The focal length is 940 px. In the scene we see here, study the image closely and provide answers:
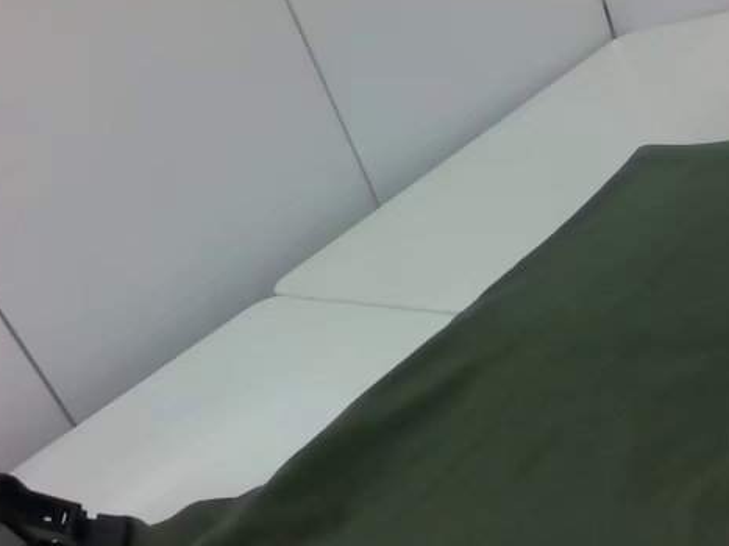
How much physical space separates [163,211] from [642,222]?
470mm

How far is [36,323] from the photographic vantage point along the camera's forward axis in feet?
2.91

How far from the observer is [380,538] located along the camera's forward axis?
0.49 metres

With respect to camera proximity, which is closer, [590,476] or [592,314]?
[590,476]

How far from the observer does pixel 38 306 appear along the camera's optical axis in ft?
2.91

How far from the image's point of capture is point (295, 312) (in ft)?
2.79

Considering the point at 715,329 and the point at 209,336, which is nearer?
the point at 715,329

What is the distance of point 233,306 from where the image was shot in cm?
99.2

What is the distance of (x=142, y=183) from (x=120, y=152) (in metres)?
0.04

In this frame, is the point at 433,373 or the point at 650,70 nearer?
the point at 433,373

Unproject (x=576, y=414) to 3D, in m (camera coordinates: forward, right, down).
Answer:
(0.515, 0.116, 0.077)

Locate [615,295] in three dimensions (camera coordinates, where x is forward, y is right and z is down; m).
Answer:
(0.616, 0.163, 0.015)

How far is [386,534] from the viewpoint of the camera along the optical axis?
0.49 m

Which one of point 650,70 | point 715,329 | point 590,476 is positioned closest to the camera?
point 590,476

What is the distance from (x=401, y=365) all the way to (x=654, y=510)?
0.26 metres

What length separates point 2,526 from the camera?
1.643 feet

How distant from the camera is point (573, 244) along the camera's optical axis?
718 millimetres

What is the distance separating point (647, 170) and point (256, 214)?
40.6 centimetres

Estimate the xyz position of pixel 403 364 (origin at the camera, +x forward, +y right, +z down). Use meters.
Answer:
(0.659, 0.027, 0.064)

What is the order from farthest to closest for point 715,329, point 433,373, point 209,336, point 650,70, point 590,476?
1. point 650,70
2. point 209,336
3. point 433,373
4. point 715,329
5. point 590,476

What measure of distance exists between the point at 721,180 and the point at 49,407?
62.9 centimetres

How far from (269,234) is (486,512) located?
582 mm

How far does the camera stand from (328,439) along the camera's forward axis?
0.60 metres
